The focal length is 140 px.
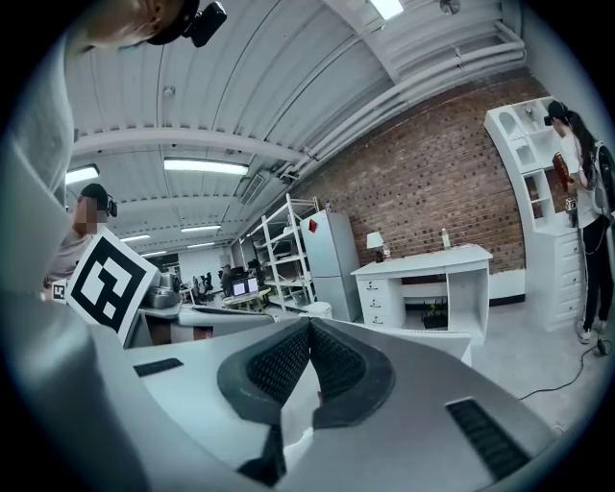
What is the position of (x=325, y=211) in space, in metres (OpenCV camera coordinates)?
(0.186, -0.433, 1.763)

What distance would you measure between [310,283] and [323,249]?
2.060ft

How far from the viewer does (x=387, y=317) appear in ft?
4.09

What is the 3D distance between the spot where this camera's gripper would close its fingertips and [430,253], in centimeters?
178.3

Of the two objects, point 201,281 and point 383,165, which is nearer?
point 383,165

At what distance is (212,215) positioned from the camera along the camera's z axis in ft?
13.30

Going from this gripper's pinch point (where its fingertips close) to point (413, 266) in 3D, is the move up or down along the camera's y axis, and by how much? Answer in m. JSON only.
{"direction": "down", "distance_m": 0.115}

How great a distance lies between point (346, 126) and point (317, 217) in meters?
1.29

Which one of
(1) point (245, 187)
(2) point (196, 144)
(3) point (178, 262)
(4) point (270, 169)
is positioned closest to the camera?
(2) point (196, 144)

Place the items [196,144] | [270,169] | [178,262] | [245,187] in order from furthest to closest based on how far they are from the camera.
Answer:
[178,262] > [245,187] > [270,169] > [196,144]

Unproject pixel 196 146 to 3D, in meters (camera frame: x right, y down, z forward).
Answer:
(-1.690, -1.488, 1.558)

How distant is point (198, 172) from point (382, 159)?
3.10 meters

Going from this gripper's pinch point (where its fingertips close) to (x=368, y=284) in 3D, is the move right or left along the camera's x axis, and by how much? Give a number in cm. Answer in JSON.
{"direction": "right", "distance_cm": 58.7}

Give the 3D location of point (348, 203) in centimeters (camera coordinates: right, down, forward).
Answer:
(59.4, -68.0, 217.1)

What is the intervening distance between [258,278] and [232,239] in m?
2.90

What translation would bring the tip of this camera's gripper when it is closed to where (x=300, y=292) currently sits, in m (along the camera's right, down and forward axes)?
(-0.154, 0.685, 2.145)

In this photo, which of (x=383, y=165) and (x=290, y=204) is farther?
(x=290, y=204)

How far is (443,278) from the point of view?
1.28 meters

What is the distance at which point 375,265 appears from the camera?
156.4cm

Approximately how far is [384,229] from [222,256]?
5.59 meters

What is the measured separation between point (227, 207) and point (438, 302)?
4.91m

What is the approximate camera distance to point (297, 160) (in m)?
2.37

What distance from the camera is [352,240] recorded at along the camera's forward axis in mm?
2078

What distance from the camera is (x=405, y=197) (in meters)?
1.56

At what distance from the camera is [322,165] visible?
242.4 cm

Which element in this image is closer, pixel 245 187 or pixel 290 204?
pixel 290 204

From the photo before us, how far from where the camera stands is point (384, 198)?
175.1 cm
